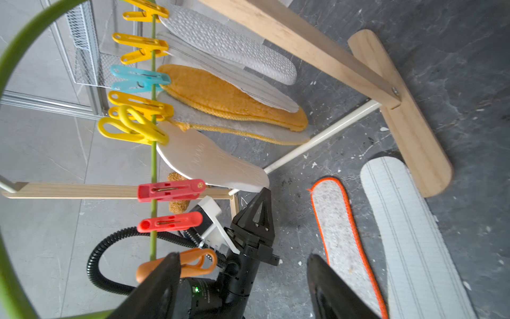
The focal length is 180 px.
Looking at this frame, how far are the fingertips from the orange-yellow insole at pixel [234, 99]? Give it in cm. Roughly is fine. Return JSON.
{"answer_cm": 19}

